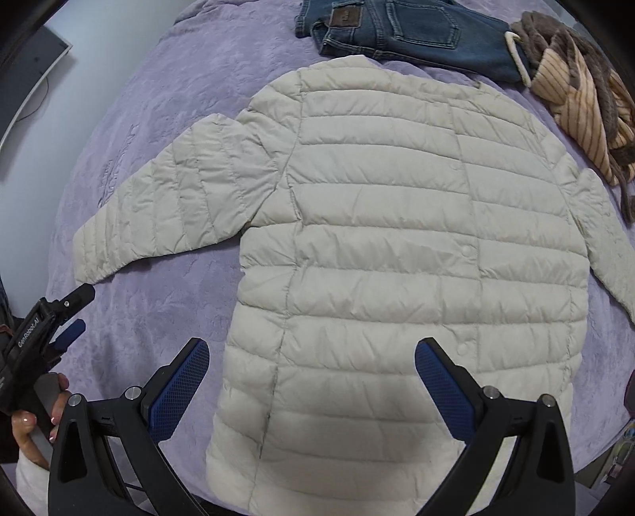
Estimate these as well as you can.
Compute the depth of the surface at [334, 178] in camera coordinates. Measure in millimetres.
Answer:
approximately 217 millimetres
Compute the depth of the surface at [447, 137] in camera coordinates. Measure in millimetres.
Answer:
approximately 207 millimetres
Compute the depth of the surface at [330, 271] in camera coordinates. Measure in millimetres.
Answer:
approximately 200 millimetres
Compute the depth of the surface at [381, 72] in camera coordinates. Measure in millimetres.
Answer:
approximately 217 millimetres
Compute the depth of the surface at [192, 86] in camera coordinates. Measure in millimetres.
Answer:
approximately 315 millimetres
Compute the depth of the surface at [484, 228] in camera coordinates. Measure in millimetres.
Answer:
approximately 185 millimetres
